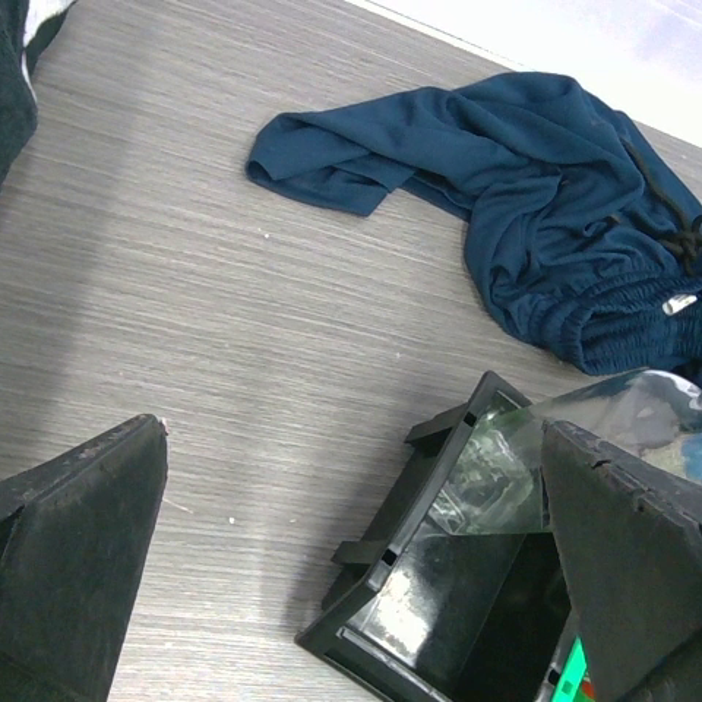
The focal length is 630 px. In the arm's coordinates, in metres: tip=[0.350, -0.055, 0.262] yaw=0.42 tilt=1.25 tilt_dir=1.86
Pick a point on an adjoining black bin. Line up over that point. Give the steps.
Adjoining black bin: at (442, 625)
Where the gripper would land: (204, 524)
Error right in the image ≈ 0.151 m
Error up in the image ≈ -0.057 m
Image right, in the arm's axes = (cos(yaw), sin(yaw)) = (cos(0.42), sin(0.42)) = (0.913, 0.408)
Image up, in the arm's axes = (-sin(yaw), cos(yaw)) = (-0.408, 0.913)
Move = error right × image right + error up × image up = 0.151 × (0.913, 0.408) + (-0.057) × (-0.408, 0.913) = (0.161, 0.010) m
Target = tip + move = (0.350, -0.055) + (0.161, 0.010) = (0.511, -0.045) m
Distance to move = √(0.161² + 0.010²) = 0.161 m
Lined up before the move (within 0.02 m)? 0.161 ≥ 0.02, so no
